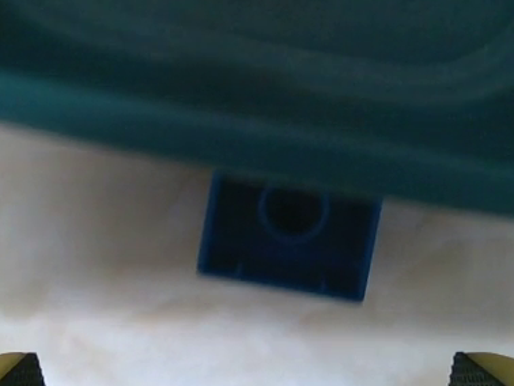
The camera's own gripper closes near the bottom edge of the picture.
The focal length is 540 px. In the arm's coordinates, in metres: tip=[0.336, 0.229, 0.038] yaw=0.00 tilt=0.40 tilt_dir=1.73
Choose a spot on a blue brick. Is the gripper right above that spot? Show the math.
Blue brick: at (286, 241)
Where the gripper would land: (256, 323)
Gap right in the image ≈ 0.006 m
Gap up in the image ≈ 0.023 m
Image right, in the arm's axes = (cos(yaw), sin(yaw)) = (cos(0.00), sin(0.00)) = (1.000, 0.000)
Image up, in the arm's axes = (-sin(yaw), cos(yaw)) = (0.000, 1.000)
Move = gap right · image right + gap up · image up = 0.006 · (1.000, 0.000) + 0.023 · (0.000, 1.000) = (0.006, 0.023) m
New position = tip + move = (0.336, 0.229) + (0.006, 0.023) = (0.342, 0.252) m
Length of the move = √(0.006² + 0.023²) = 0.024 m
Lined up (within 0.02 m)? 0.024 ≥ 0.02, so no
